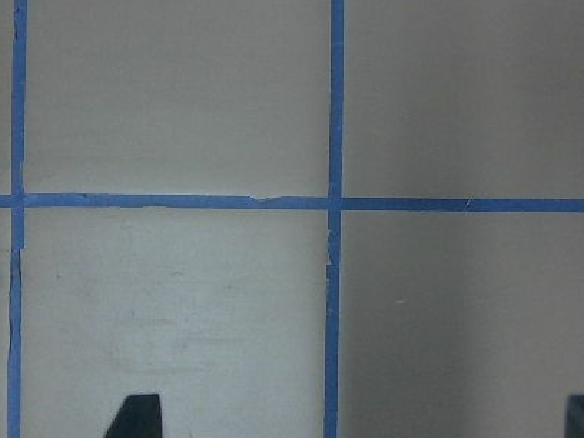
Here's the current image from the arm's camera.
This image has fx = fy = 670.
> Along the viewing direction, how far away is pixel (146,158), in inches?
19.7 in
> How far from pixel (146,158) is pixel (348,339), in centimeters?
20.4 cm
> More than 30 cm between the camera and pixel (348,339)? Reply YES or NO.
YES
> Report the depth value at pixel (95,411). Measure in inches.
20.7 in
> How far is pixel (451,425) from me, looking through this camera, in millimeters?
523 mm
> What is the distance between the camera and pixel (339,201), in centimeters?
50.1 cm
